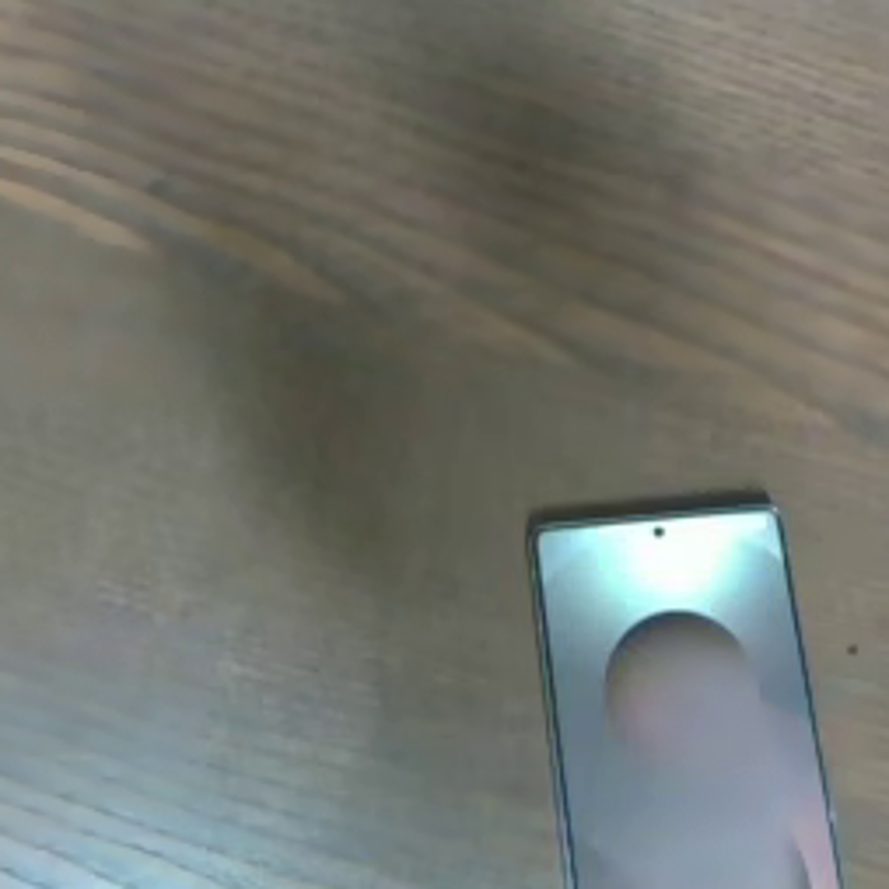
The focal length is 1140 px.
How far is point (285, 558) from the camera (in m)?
0.332
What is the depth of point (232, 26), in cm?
38.2
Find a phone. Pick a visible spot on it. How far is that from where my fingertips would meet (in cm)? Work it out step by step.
Where the fingertips would meet: pixel (427, 764), depth ≈ 9.5 cm
Phone: pixel (691, 778), depth ≈ 31.8 cm
Forward = object depth − fingertip depth = 31.8 − 9.5 = 22.3 cm
Right of the fingertips ≈ 7.2 cm
Down from the fingertips ≈ 8.3 cm
Total distance = √(forward² + right² + down²) = √(22.3² + 7.2² + 8.3²) = 24.9 cm
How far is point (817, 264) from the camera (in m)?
0.381
